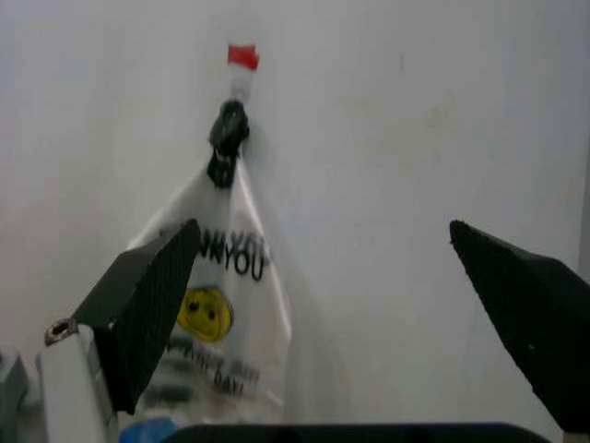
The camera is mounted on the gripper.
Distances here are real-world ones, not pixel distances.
spatial distance the point at <332, 154> to the point at <189, 316>: 31 centimeters
camera depth of the point at <335, 315>: 45 centimeters
the point at <189, 316> compared to the point at <527, 129>, nearer: the point at <527, 129>
the point at <563, 79> distance from lens: 40 centimeters
